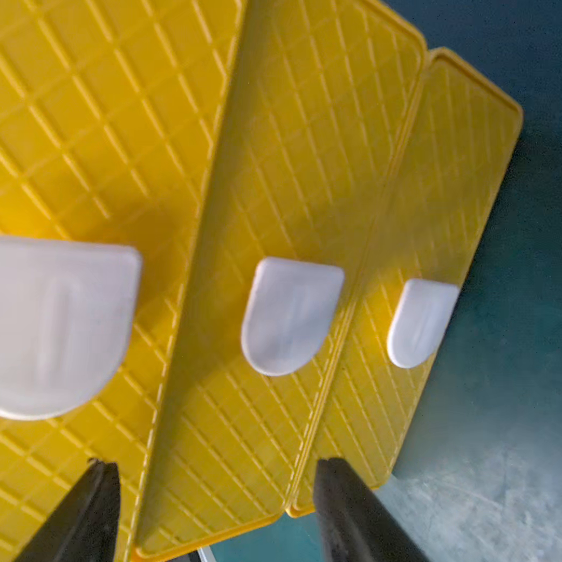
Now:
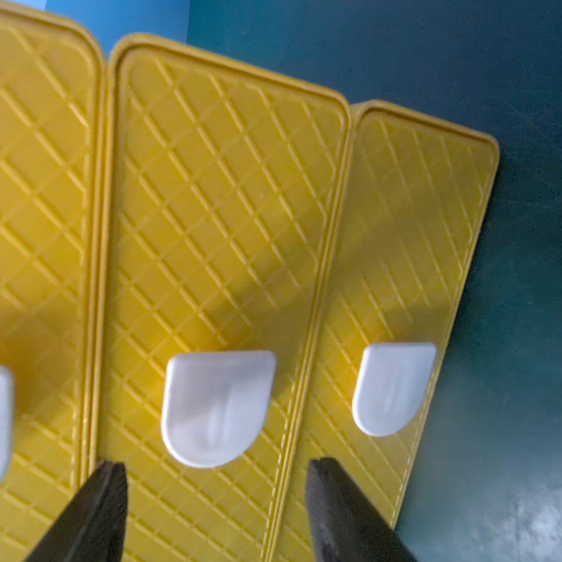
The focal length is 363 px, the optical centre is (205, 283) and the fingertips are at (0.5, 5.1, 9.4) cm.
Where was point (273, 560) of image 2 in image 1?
[299, 484]
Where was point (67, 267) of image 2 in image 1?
[195, 157]
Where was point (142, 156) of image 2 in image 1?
[262, 53]
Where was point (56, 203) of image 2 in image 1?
[197, 84]
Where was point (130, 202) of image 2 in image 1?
[244, 99]
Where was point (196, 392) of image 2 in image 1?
[277, 296]
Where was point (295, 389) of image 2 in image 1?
[343, 316]
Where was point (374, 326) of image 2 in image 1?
[409, 265]
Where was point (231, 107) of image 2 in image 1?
[339, 23]
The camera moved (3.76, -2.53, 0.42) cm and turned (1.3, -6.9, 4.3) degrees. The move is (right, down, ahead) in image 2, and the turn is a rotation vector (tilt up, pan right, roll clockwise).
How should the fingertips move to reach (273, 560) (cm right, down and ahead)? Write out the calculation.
In image 1: (299, 484)
Lens distortion: small
Corrected for the turn = (299, 484) rotated by (-1.3, 6.9, -4.3) degrees = (365, 494)
Disparity in x = 365 - 273 = 92 px
Pixels from centre = 365 - 205 = 160 px
Depth = (focal length * move right - pixels from centre * move ahead) / disparity = (363 * 3.76 - 160 * 0.42) / 92 = (1364.88 - 67.2) / 92 = 1297.68 / 92 = 14.1 cm
Right of the camera: about 2.6 cm
Down from the camera: about 10.1 cm
From the fingertips = (right, down, depth) - fingertips = (2.6, 10.1, 14.1) - (0.5, 5.1, 9.4) = (2.1, 5.0, 4.7) cm
Would the fingertips close on that exact spot? no
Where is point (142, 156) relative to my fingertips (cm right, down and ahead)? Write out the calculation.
In image 1: (262, 53)
Lens distortion: small
Corrected for the turn = (262, 53) rotated by (-1.3, 6.9, -4.3) degrees = (289, 54)
Disparity in x = 289 - 142 = 147 px
Pixels from centre = 289 - 205 = 84 px
Depth = (focal length * move right - pixels from centre * move ahead) / disparity = (363 * 3.76 - 84 * 0.42) / 147 = (1364.88 - 35.28) / 147 = 1329.6 / 147 = 9.0 cm
Right of the camera: about -1.5 cm
Down from the camera: about -2.9 cm
From the fingertips = (right, down, depth) - fingertips = (-1.5, -2.9, 9.0) - (0.5, 5.1, 9.4) = (-2.0, -8.0, -0.4) cm
Would the fingertips close on that exact spot? no
